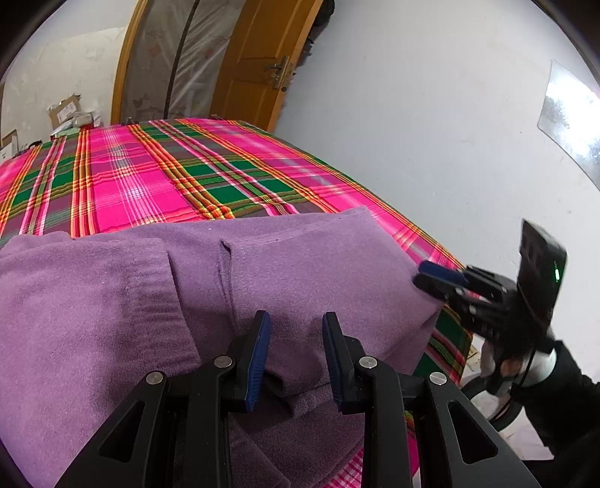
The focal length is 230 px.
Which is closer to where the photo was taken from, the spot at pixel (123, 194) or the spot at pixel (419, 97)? the spot at pixel (123, 194)
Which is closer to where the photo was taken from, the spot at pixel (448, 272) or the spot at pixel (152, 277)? the spot at pixel (152, 277)
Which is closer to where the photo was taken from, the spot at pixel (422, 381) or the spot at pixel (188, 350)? the spot at pixel (422, 381)
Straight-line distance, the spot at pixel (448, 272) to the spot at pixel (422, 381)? 186 mm
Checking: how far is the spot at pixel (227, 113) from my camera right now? 1298 mm
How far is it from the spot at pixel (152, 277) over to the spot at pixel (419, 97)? 1056 mm
